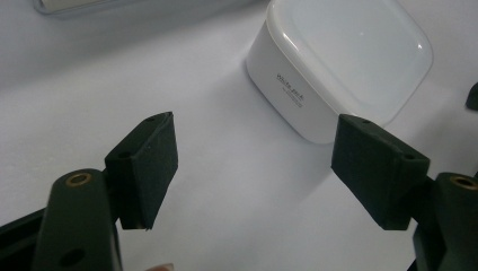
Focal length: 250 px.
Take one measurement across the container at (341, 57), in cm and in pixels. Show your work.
Real size ≈ 13.6 cm
Edges: (248, 71), (426, 71)
Size in the image = 426 - 248 = 178 px
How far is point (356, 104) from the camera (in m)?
0.151
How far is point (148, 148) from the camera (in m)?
0.079
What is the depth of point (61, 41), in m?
0.170
